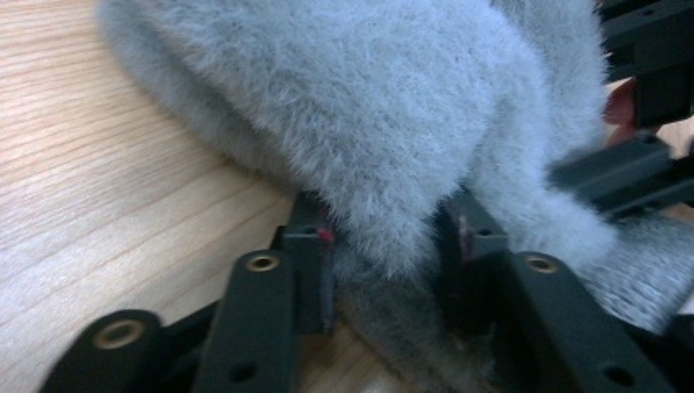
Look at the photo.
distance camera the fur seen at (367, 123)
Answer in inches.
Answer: 3.1
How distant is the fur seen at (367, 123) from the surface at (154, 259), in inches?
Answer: 2.6
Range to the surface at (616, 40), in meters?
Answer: 0.108
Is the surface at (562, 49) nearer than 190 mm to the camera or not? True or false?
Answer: true
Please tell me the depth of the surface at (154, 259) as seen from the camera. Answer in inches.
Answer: 3.6
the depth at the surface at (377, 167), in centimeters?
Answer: 7.9
